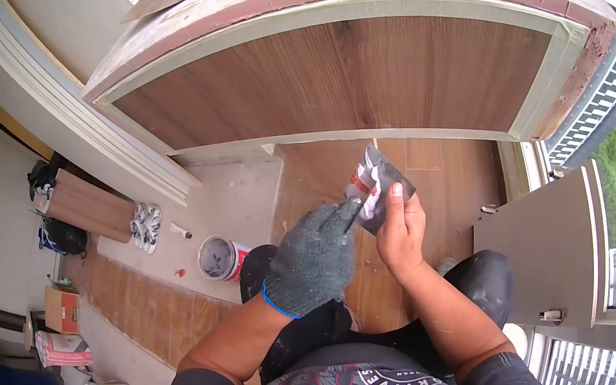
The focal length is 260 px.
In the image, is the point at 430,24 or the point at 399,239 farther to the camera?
the point at 399,239

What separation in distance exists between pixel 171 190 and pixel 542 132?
140.4 centimetres

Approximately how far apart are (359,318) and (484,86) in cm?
79.3

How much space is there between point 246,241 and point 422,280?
0.912 m

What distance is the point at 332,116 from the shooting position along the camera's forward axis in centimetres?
34.6

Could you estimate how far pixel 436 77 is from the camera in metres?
0.238

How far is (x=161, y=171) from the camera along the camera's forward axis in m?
1.071

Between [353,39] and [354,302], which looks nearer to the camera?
[353,39]

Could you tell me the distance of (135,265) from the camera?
1227mm

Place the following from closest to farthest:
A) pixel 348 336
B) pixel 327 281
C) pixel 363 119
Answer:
pixel 327 281 → pixel 363 119 → pixel 348 336

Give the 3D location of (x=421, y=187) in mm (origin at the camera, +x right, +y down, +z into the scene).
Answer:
(420, -22, 899)

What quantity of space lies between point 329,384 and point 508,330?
55.4cm

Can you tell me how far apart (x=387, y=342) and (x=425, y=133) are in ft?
1.213

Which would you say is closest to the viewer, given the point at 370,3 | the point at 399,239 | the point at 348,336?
the point at 370,3

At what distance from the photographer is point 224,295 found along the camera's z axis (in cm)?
101.8

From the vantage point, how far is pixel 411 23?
7.21 inches

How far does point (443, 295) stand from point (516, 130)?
0.847ft

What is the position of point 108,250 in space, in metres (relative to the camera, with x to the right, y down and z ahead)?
(-1.400, 0.385, 1.374)

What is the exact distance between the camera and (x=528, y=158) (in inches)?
23.41

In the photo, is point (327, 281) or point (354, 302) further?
point (354, 302)

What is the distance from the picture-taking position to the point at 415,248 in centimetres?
30.7

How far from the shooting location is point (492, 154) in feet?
2.751

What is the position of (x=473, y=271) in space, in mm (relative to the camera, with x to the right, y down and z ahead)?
(285, 136, 367)
